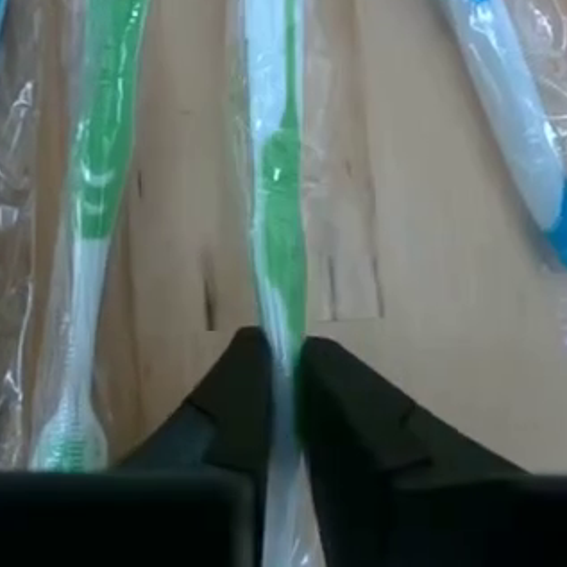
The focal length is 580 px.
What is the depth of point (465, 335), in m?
0.124
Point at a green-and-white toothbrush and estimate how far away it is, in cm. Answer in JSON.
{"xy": [270, 160], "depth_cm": 12.4}
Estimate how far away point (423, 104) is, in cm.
12.8
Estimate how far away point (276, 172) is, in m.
0.124
